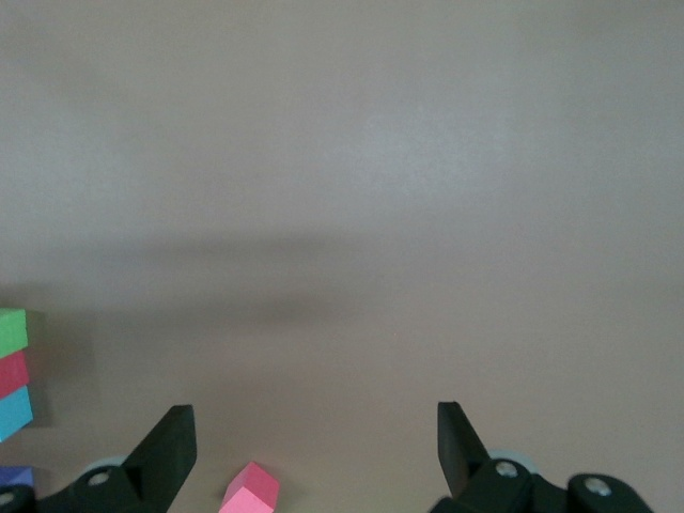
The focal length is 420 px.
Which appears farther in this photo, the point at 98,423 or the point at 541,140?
the point at 98,423

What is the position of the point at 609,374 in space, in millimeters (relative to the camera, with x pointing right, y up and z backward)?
(405, -178, -626)

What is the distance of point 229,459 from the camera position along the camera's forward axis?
65.8 centimetres

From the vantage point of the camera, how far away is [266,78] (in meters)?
0.565

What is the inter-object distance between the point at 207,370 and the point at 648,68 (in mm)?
759

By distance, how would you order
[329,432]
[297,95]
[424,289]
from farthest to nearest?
[329,432] > [424,289] > [297,95]

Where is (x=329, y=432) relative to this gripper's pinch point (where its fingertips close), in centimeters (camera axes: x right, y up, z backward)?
(-1.2, -21.4, -48.4)

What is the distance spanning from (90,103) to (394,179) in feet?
1.441

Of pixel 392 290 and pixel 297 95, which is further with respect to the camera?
pixel 392 290

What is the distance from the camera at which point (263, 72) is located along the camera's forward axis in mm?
564

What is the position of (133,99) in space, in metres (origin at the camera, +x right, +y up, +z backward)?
(-0.294, 0.221, -0.571)

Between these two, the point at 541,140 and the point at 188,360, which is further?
the point at 188,360

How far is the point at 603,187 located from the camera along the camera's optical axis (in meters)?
0.582

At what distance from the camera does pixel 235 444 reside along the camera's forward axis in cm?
65.3

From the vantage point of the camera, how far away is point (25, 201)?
0.595m

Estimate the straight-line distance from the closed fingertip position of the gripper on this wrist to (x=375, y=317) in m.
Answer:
0.457

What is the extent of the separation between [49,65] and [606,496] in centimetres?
73.6

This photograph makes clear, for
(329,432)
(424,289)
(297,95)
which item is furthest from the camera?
(329,432)

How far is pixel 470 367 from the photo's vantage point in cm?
62.7

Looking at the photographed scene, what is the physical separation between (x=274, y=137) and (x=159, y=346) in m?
0.359

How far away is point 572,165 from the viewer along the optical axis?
578 millimetres

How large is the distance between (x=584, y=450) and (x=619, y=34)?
2.007 feet

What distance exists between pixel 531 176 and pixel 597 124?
0.371 ft

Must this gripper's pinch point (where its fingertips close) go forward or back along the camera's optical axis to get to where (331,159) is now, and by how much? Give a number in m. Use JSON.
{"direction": "forward", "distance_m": 0.417}

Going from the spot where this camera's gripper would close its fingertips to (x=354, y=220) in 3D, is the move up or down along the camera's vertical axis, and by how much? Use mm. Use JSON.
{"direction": "up", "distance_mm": 114}

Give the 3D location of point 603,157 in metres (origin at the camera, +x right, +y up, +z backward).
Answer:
(0.363, 0.141, -0.575)

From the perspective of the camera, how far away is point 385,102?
0.568 m
